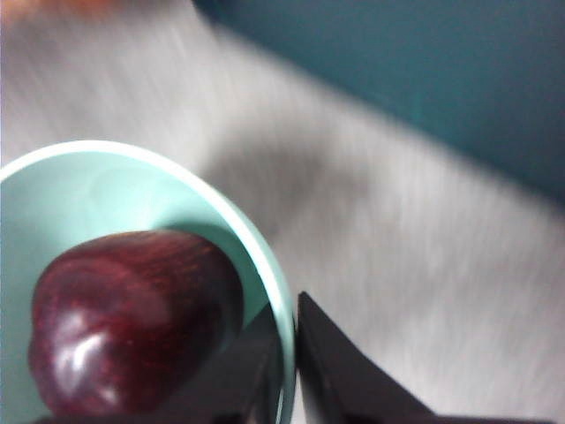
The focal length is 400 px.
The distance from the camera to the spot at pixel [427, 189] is 17.0 centimeters.
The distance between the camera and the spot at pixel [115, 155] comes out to 11.8 centimeters.
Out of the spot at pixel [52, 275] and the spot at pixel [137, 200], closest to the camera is the spot at pixel [52, 275].
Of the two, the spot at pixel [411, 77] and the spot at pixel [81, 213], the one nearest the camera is the spot at pixel [81, 213].
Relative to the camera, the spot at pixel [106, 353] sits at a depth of 9.1 centimeters.
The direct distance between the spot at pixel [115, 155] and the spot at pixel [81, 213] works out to 3.2 centimeters.
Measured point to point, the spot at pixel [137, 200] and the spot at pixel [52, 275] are 4.1 centimeters apart.
